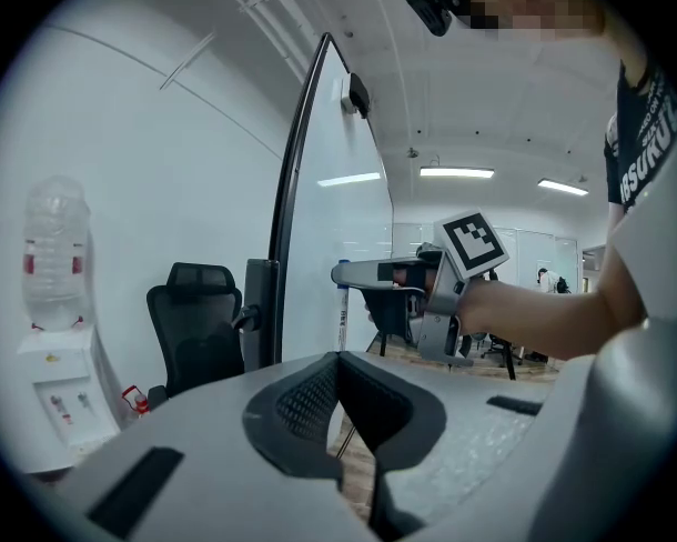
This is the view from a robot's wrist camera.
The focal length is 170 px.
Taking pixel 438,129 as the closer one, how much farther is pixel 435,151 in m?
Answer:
approximately 0.43 m
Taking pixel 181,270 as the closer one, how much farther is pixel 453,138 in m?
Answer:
approximately 1.62 m
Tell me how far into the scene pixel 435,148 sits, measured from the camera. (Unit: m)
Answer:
approximately 2.53 m
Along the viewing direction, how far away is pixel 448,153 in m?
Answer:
approximately 2.53 m
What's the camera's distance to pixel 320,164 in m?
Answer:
approximately 0.24 m
